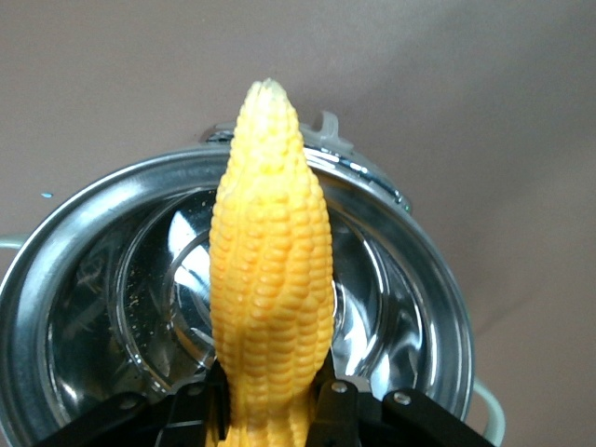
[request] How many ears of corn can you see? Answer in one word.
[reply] One
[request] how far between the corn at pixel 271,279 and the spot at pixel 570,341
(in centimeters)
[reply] About 35 cm
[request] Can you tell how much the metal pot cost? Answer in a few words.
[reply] No, the photo can't show that.
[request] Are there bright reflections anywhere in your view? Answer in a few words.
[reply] Yes, on the shiny metal.
